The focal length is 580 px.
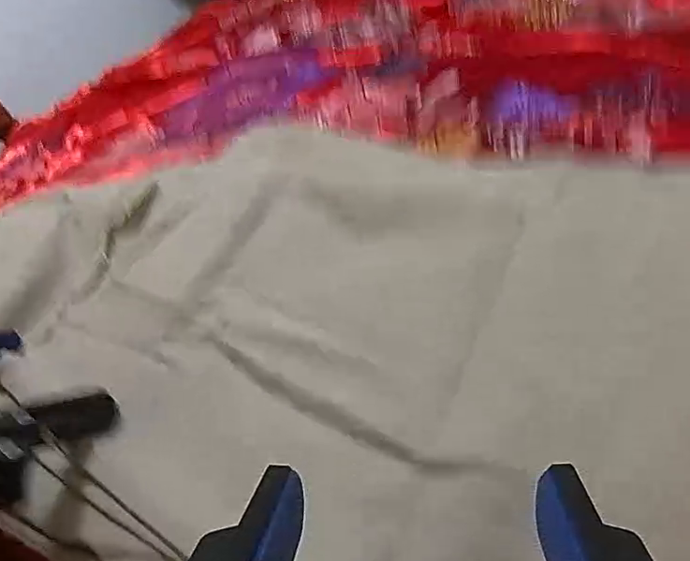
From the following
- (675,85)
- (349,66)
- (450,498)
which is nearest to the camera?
(450,498)

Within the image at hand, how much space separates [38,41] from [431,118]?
204.6 centimetres

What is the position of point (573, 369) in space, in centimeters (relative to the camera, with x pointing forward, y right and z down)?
(15.2, 6.4, 2.5)

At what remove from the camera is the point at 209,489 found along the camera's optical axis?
0.168 meters

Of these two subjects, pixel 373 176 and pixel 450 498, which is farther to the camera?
pixel 373 176

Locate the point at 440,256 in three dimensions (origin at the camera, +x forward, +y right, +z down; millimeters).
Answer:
(200, 33, -9)

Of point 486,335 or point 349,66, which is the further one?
point 349,66

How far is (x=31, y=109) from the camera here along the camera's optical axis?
5.957ft

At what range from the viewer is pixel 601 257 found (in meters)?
0.170

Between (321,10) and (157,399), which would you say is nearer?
(157,399)

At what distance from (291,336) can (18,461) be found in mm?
115

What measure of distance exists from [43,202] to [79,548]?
268 mm

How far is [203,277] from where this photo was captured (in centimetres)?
24.1

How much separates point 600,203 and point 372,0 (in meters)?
0.446

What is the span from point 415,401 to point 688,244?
0.330 feet

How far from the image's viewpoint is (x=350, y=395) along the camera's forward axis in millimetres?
176

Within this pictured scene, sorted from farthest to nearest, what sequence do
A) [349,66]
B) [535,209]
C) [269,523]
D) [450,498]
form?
[349,66] → [535,209] → [450,498] → [269,523]

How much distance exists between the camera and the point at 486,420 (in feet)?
0.501

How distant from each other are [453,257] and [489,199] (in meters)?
0.027

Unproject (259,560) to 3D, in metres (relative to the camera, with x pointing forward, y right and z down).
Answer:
(0.084, -0.015, 0.044)

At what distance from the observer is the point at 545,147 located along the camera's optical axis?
27.3 cm

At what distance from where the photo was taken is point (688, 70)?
0.997ft

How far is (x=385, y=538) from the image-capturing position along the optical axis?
13.9cm
